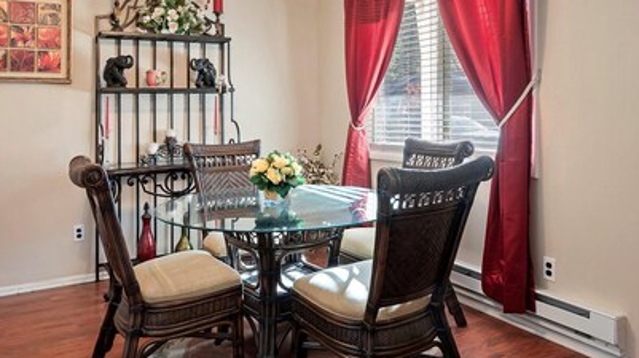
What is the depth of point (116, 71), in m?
3.844
